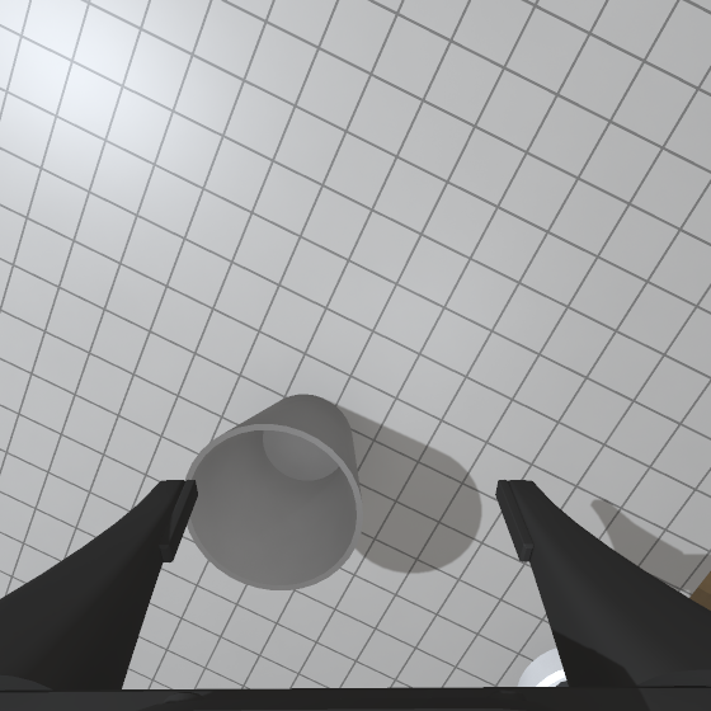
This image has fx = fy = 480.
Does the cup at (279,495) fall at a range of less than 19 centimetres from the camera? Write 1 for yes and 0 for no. 0
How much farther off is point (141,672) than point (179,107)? about 9.3 centimetres
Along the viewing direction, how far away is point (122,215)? about 29.4 centimetres
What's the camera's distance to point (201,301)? about 30.2 centimetres
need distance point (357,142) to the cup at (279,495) about 21.6 centimetres
